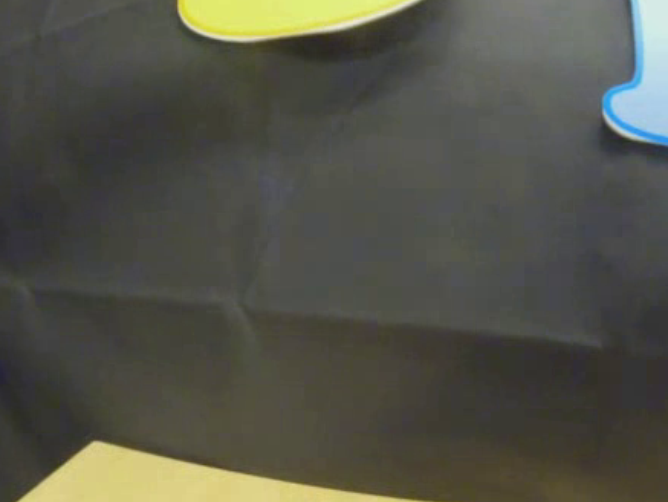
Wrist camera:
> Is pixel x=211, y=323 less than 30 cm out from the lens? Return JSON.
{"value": false}
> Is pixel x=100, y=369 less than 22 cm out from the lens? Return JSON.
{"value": false}
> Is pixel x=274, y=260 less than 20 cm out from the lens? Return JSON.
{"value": false}
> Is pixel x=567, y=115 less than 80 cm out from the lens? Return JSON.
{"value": true}
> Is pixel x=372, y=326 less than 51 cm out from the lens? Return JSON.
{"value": true}
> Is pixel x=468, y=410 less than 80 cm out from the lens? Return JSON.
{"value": true}
